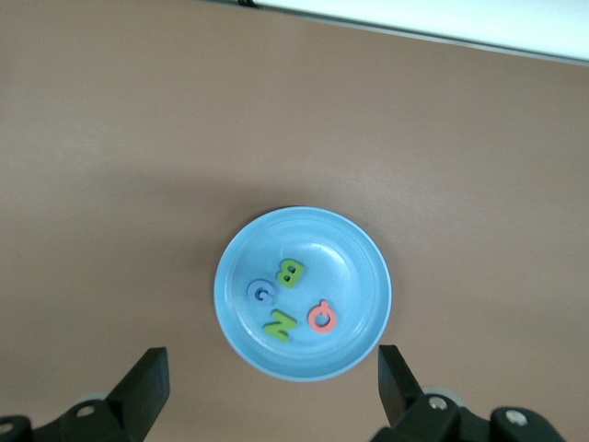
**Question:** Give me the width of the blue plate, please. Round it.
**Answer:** 8 in

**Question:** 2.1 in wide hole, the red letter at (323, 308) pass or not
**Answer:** Yep

